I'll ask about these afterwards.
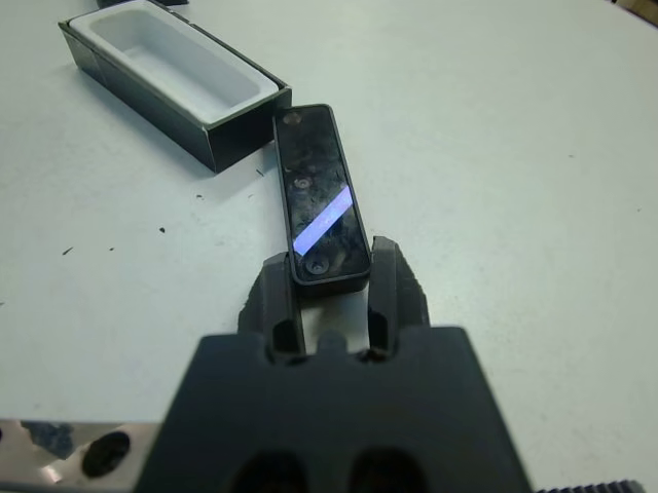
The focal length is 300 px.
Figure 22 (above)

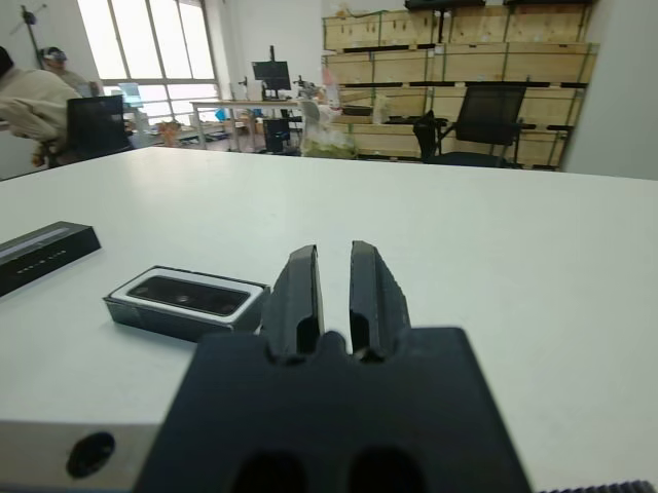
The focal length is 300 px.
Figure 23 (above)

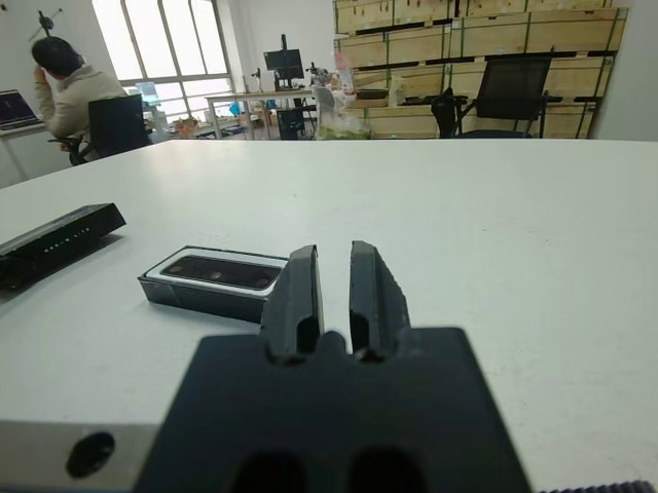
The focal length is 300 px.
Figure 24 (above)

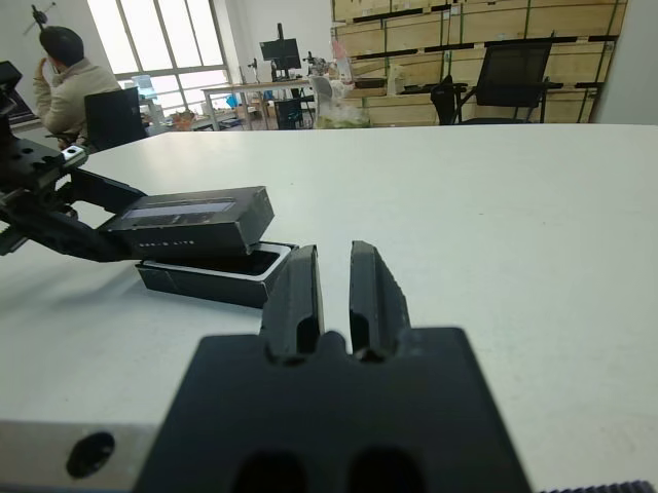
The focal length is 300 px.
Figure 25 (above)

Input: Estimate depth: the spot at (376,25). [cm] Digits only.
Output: 239
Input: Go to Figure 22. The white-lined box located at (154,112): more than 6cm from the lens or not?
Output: Yes
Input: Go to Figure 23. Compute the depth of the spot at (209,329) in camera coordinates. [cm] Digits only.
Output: 19
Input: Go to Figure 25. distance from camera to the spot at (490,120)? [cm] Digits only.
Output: 201
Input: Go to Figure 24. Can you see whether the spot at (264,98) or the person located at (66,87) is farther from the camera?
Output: spot at (264,98)
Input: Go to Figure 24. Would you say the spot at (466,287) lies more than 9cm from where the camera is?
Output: Yes
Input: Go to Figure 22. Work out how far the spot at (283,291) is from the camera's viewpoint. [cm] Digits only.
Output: 9
